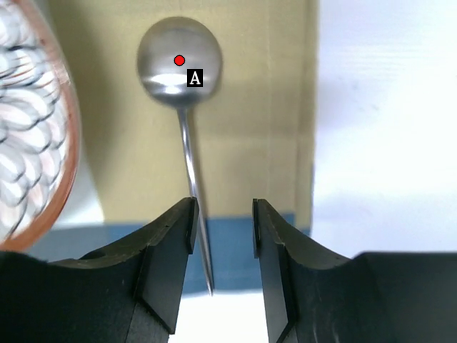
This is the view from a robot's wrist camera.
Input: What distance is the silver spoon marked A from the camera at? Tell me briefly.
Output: Maybe 0.164 meters.
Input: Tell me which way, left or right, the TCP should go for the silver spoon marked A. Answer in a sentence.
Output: It's left for the silver spoon marked A.
